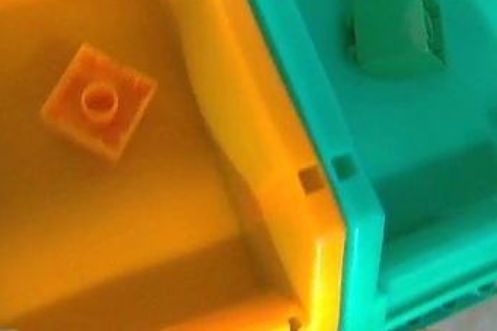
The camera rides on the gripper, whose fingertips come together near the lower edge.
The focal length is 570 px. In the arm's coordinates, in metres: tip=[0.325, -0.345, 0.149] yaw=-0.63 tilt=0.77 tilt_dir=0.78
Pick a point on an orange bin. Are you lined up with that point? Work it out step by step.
Orange bin: pixel (163, 271)
Going straight down, the gripper lands at: (163, 304)
Gap right in the picture ~ -0.001 m
Gap up in the picture ~ 0.012 m
Picture right, in the arm's axes = (cos(yaw), sin(yaw)) = (cos(-0.63), sin(-0.63)) = (0.808, -0.589)
Picture up, in the arm's axes = (-sin(yaw), cos(yaw)) = (0.589, 0.808)
Move = gap right * picture right + gap up * picture up = -0.001 * (0.808, -0.589) + 0.012 * (0.589, 0.808) = (0.006, 0.010) m
Goal = tip + move = (0.325, -0.345) + (0.006, 0.010) = (0.331, -0.335) m
Distance to move = sqrt(0.006**2 + 0.010**2) = 0.012 m
Lined up (within 0.02 m)? 0.012 < 0.02, so yes
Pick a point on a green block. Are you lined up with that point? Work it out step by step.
Green block: pixel (397, 16)
Going straight down, the gripper lands at: (163, 304)
Gap right in the picture ~ 0.089 m
Gap up in the picture ~ 0.114 m
Picture right, in the arm's axes = (cos(yaw), sin(yaw)) = (cos(-0.63), sin(-0.63)) = (0.808, -0.589)
Picture up, in the arm's axes = (-sin(yaw), cos(yaw)) = (0.589, 0.808)
Move = gap right * picture right + gap up * picture up = 0.089 * (0.808, -0.589) + 0.114 * (0.589, 0.808) = (0.139, 0.040) m
Goal = tip + move = (0.325, -0.345) + (0.139, 0.040) = (0.464, -0.305) m
Distance to move = sqrt(0.139**2 + 0.040**2) = 0.145 m
Lined up (within 0.02 m)? 0.145 >= 0.02, so no
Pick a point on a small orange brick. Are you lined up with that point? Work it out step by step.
Small orange brick: pixel (95, 107)
Going straight down, the gripper lands at: (163, 304)
Gap right in the picture ~ -0.029 m
Gap up in the picture ~ 0.073 m
Picture right, in the arm's axes = (cos(yaw), sin(yaw)) = (cos(-0.63), sin(-0.63)) = (0.808, -0.589)
Picture up, in the arm's axes = (-sin(yaw), cos(yaw)) = (0.589, 0.808)
Move = gap right * picture right + gap up * picture up = -0.029 * (0.808, -0.589) + 0.073 * (0.589, 0.808) = (0.020, 0.076) m
Goal = tip + move = (0.325, -0.345) + (0.020, 0.076) = (0.345, -0.269) m
Distance to move = sqrt(0.020**2 + 0.076**2) = 0.079 m
Lined up (within 0.02 m)? 0.079 >= 0.02, so no
